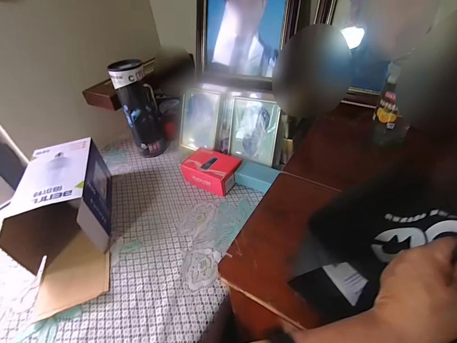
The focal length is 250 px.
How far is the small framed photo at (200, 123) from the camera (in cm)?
75.5
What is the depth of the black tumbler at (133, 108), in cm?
75.3
